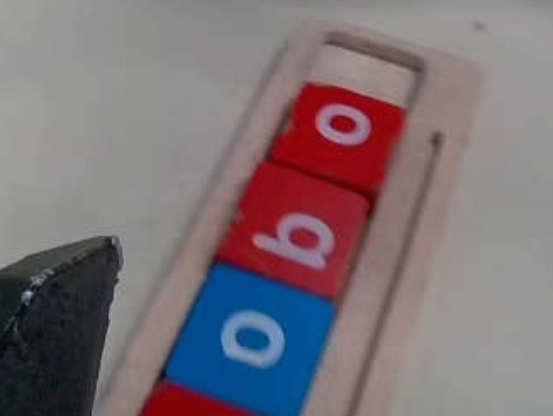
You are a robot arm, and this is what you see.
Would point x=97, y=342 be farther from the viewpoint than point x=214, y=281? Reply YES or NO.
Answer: NO.
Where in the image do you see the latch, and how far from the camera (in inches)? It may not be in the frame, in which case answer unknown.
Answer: unknown
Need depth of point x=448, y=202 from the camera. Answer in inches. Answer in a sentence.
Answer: The z-distance from the camera to point x=448, y=202 is 7.2 inches.
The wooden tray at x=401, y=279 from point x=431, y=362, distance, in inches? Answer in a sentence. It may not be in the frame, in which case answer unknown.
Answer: The actual distance between the wooden tray at x=401, y=279 and point x=431, y=362 is close to 0.9 inches.
